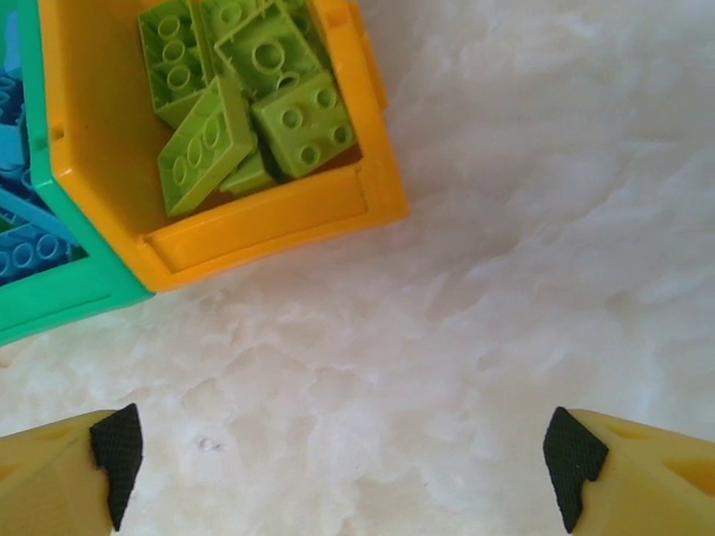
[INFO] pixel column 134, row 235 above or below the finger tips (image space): Above
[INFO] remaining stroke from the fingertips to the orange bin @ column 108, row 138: 12.7 centimeters
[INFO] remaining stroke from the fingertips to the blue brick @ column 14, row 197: 13.3 centimeters
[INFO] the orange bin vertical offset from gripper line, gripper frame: Up 3.4 centimeters
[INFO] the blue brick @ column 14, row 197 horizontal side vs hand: Left
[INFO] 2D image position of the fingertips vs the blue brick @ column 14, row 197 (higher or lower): Lower
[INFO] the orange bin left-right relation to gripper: Left
